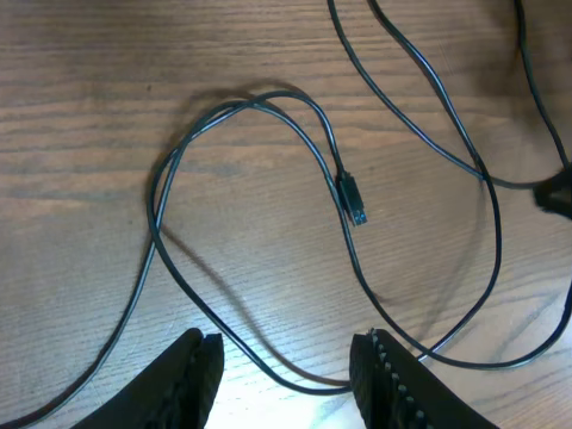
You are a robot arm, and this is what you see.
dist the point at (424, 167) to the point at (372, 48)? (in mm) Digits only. 111
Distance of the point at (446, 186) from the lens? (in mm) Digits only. 347
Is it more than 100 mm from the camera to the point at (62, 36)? yes
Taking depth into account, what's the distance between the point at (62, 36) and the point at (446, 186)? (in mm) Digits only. 319
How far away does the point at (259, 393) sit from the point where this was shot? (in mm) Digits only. 298
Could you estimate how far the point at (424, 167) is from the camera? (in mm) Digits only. 340
